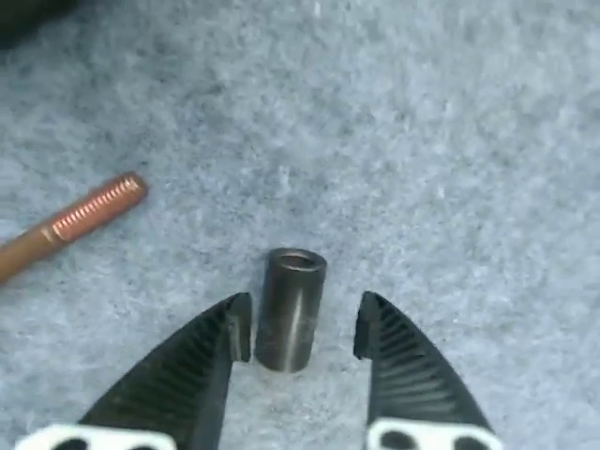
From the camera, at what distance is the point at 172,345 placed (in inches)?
3.89

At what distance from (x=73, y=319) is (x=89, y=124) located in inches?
2.45

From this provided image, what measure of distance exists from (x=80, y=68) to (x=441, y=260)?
11.9 cm

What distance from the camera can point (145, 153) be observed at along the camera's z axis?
12.3cm

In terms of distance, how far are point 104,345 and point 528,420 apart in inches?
5.81

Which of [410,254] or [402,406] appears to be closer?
[402,406]

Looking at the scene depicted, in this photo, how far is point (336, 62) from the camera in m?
0.118

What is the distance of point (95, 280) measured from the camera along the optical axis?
13.3cm

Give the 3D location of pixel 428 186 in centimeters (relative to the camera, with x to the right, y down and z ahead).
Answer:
(4.1, -1.0, 12.8)

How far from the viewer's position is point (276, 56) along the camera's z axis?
0.384 feet

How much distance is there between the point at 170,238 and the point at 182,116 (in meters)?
0.037

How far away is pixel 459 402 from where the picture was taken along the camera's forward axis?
0.268 feet

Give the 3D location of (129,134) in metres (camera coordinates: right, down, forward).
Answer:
(-0.046, -0.024, 0.122)

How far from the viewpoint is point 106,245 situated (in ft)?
0.428

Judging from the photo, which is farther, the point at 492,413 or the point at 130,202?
the point at 492,413

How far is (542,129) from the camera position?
0.124 metres

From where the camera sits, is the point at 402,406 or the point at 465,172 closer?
the point at 402,406
